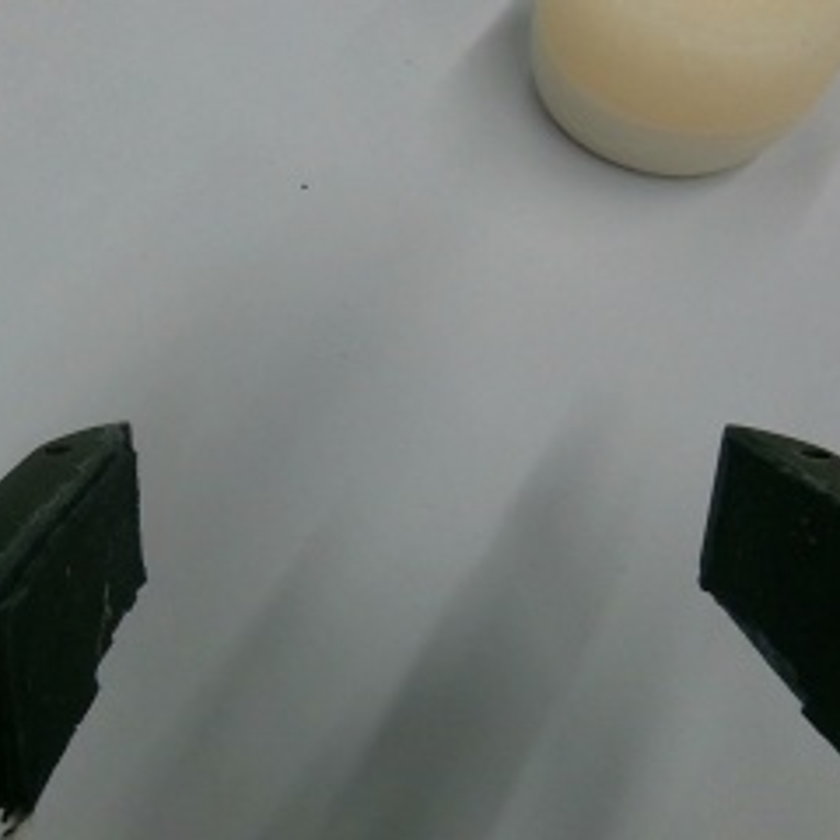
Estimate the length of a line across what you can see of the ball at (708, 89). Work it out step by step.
Physical size ≈ 5.7 cm
Edges: (537, 89), (824, 89)
Apparent size = 824 - 537 = 287 px
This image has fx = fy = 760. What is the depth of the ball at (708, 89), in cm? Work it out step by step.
Depth = focal length * physical size / apparent size = 760 * 5.7 / 287 = 15.1 cm
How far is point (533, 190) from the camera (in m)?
0.174
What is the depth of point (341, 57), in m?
0.188
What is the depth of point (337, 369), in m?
0.156
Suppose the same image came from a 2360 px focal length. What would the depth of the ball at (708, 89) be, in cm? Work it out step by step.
Depth = focal length * physical size / apparent size = 2360 * 5.7 / 287 = 46.9 cm
